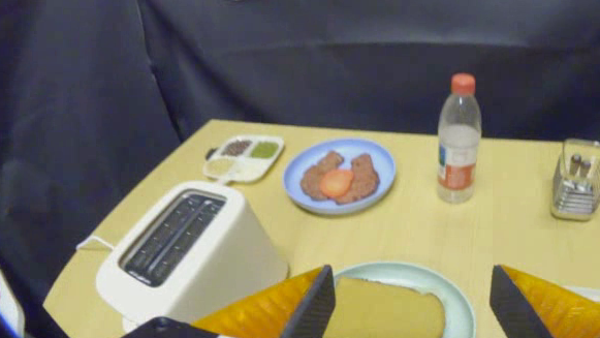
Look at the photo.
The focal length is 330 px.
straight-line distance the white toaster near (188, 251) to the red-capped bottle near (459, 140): 0.376 m
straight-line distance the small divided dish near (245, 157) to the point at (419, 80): 0.442 m
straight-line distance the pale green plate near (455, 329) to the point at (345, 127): 0.660 m
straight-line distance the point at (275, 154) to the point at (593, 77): 0.742 m
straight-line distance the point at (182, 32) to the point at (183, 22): 0.035 m
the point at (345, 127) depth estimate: 0.869 m
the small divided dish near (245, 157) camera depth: 0.699 m
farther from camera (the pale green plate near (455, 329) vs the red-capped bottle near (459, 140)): the red-capped bottle
